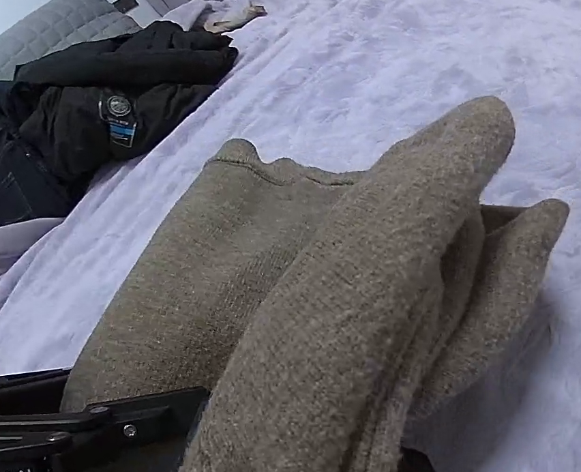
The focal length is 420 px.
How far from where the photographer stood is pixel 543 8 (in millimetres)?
350

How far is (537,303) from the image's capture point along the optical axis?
0.172 metres

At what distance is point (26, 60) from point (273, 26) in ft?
3.059

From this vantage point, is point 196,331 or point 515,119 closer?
point 196,331

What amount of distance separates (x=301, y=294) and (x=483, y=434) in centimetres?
11.2

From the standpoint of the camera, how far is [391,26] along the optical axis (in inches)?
19.30

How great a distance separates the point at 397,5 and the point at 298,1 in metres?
0.440

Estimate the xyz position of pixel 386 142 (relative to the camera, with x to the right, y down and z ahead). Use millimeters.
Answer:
(74, -74, 319)

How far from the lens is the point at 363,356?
0.083 m

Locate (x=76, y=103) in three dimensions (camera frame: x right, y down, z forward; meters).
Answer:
(-0.325, -0.218, 0.571)

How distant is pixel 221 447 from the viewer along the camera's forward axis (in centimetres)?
7.3

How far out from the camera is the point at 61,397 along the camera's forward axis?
0.170m

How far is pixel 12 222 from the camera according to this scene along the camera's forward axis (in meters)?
0.635

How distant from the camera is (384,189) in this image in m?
0.112

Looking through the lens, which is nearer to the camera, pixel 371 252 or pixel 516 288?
pixel 371 252

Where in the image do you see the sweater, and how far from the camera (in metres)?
[354,282], 0.092 metres

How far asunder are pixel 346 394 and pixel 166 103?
0.604 metres

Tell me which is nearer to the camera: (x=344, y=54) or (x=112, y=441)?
(x=112, y=441)
